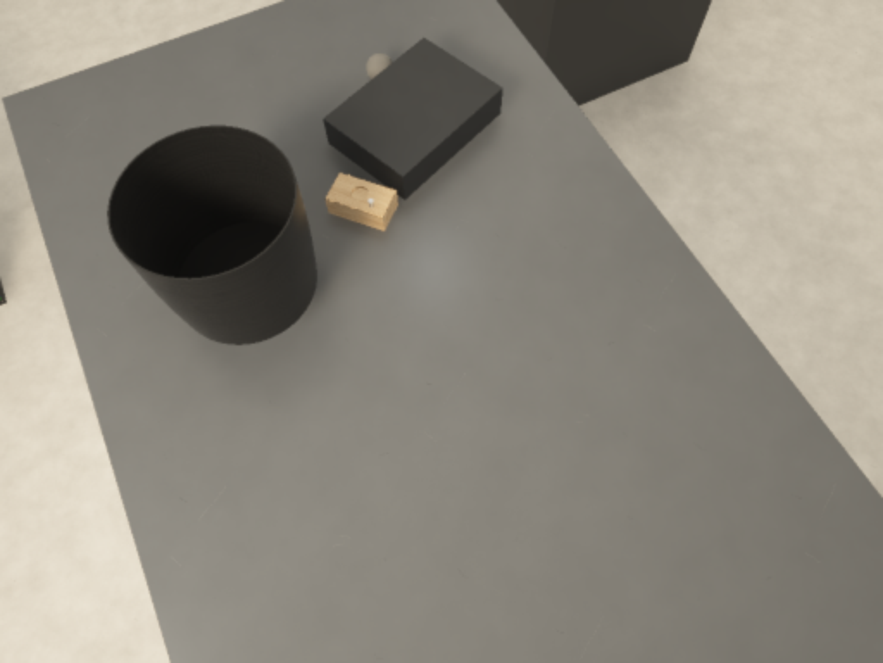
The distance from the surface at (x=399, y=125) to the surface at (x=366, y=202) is 118 mm.
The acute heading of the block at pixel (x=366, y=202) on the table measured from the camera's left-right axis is 21 deg.
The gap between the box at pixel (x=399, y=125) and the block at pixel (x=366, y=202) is 11 mm.
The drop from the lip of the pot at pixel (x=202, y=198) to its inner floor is 167 mm.
